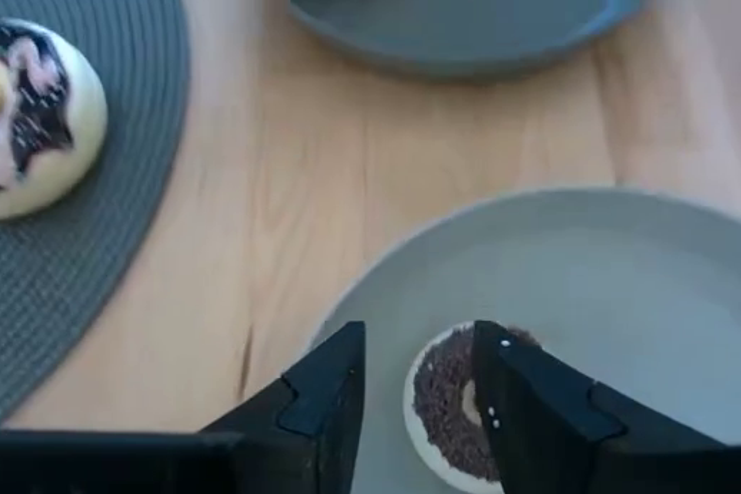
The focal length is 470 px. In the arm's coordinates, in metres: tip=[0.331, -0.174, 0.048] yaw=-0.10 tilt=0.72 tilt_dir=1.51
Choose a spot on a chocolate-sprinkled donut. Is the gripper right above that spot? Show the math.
Chocolate-sprinkled donut: pixel (457, 427)
Where the gripper would land: (399, 372)
Gap right in the picture ~ 0.015 m
Gap up in the picture ~ -0.018 m
Picture right, in the arm's axes = (cos(yaw), sin(yaw)) = (cos(-0.10), sin(-0.10)) = (0.995, -0.100)
Picture up, in the arm's axes = (-sin(yaw), cos(yaw)) = (0.100, 0.995)
Move = gap right * picture right + gap up * picture up = 0.015 * (0.995, -0.100) + (-0.018) * (0.100, 0.995) = (0.013, -0.019) m
Goal = tip + move = (0.331, -0.174) + (0.013, -0.019) = (0.344, -0.193) m
Length of the move = sqrt(0.013**2 + (-0.019)**2) = 0.023 m
Lined up (within 0.02 m)? 0.023 >= 0.02, so no
